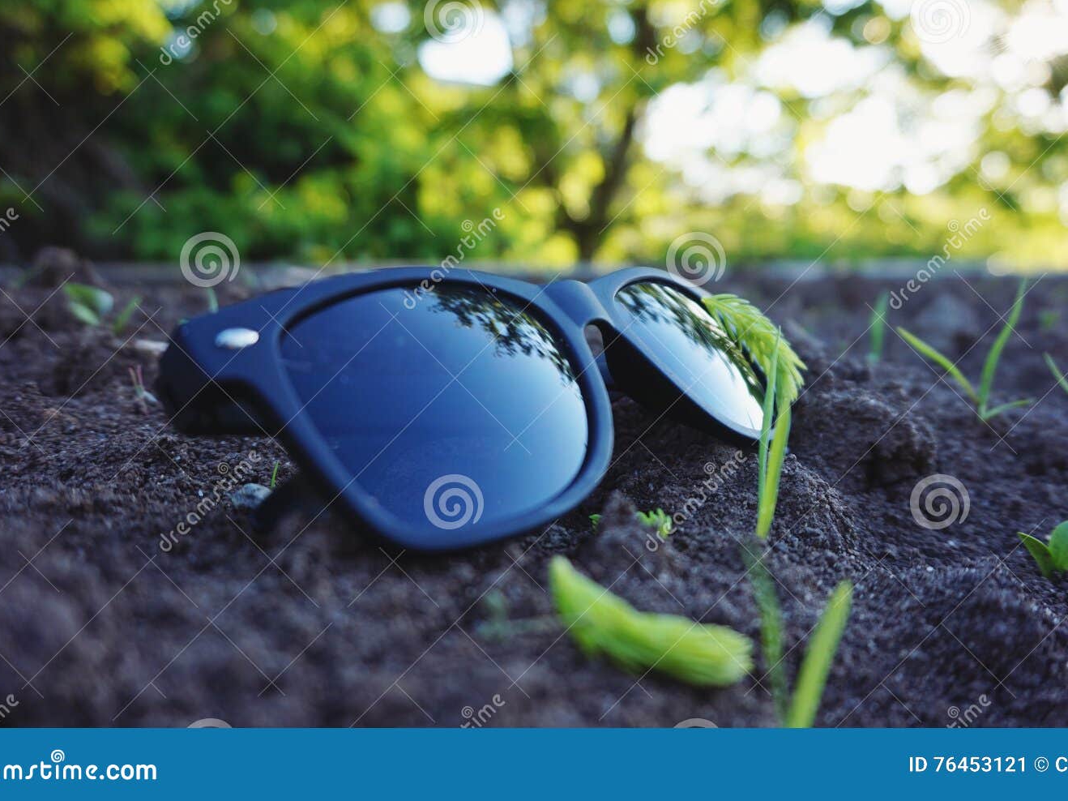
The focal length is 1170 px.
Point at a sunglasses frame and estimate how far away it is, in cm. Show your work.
Pixel: (264, 396)
Edge pixels: (155, 391), (757, 433)
Size in pixels = sqrt((757 - 155)**2 + (433 - 391)**2) = 603 px
Actual size ~ 10.1 cm
Depth = focal length * actual size / size in pixels = 1170 * 10.1 / 603 = 19.6 cm
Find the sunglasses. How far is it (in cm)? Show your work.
Pixel: (458, 391)
Edge pixels: (162, 401), (758, 381)
Size in pixels = sqrt((758 - 162)**2 + (401 - 381)**2) = 596 px
Actual size ~ 10.5 cm
Depth = focal length * actual size / size in pixels = 1170 * 10.5 / 596 = 20.6 cm
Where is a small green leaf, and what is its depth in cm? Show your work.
Pixel: (644, 634)
Edge pixels: (551, 593), (745, 675)
Size in pixels = sqrt((745 - 551)**2 + (675 - 593)**2) = 211 px
Actual size ~ 2.9 cm
Depth = focal length * actual size / size in pixels = 1170 * 2.9 / 211 = 16.1 cm
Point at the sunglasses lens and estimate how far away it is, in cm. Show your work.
Pixel: (442, 404)
Edge pixels: (284, 336), (582, 464)
Size in pixels = sqrt((582 - 284)**2 + (464 - 336)**2) = 324 px
Actual size ~ 5.7 cm
Depth = focal length * actual size / size in pixels = 1170 * 5.7 / 324 = 20.6 cm
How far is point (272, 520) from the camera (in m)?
0.193
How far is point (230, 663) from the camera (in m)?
0.157
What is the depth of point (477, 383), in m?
0.209
